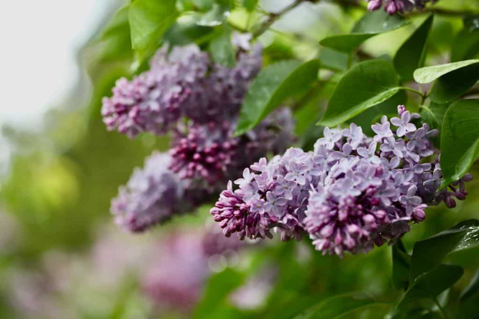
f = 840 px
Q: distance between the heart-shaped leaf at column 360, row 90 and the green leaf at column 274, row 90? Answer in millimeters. The distance of the heart-shaped leaf at column 360, row 90 from the green leaf at column 274, row 90 is about 73 mm.
